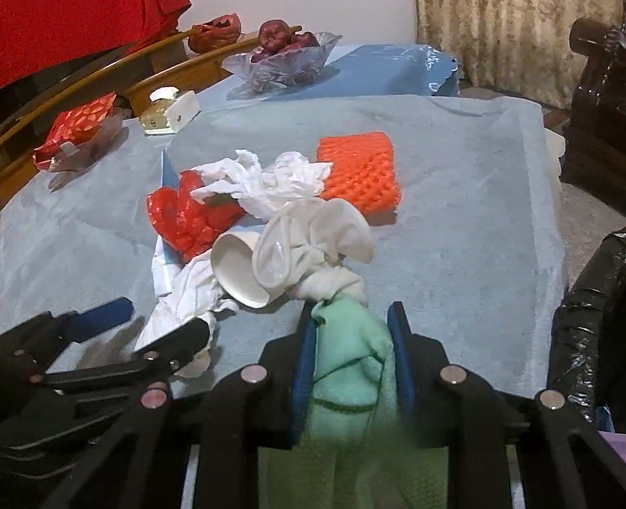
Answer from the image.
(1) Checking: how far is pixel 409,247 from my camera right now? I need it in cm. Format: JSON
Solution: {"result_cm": 23.1}
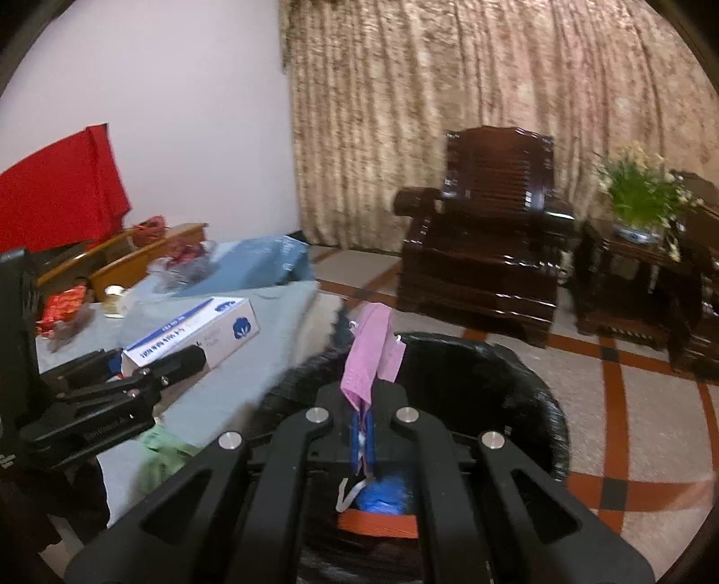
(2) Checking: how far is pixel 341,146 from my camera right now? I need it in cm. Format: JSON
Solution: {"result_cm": 209.8}
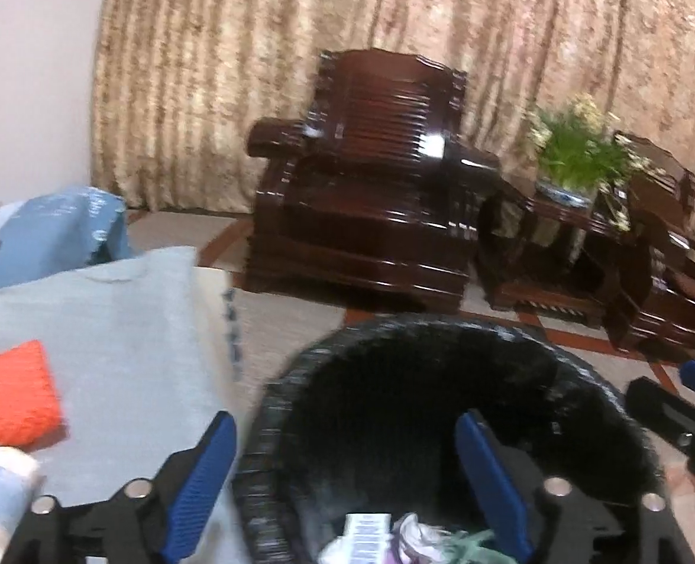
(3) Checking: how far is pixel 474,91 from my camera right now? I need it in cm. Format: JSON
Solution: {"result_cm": 158.6}
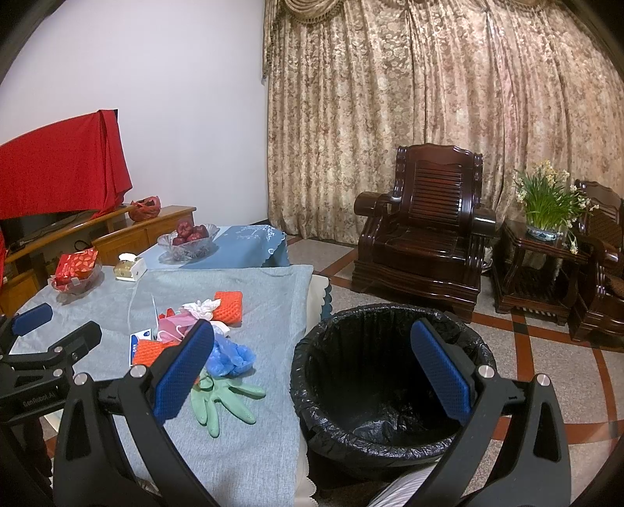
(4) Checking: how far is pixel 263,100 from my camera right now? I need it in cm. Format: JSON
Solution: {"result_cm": 231.3}
